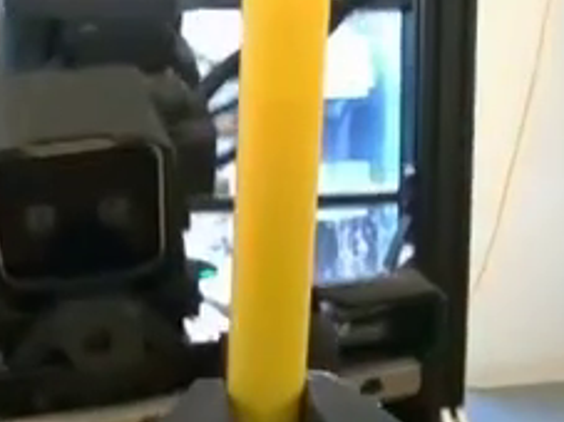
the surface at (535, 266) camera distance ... 307.1 centimetres
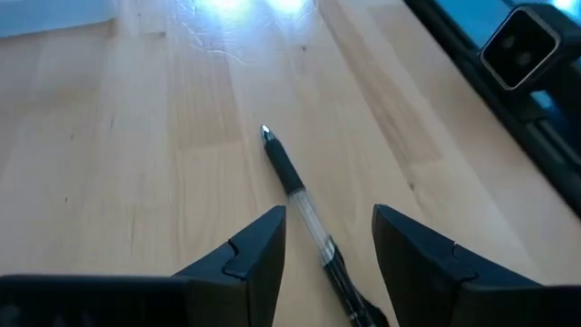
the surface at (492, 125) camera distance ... 21.0 centimetres
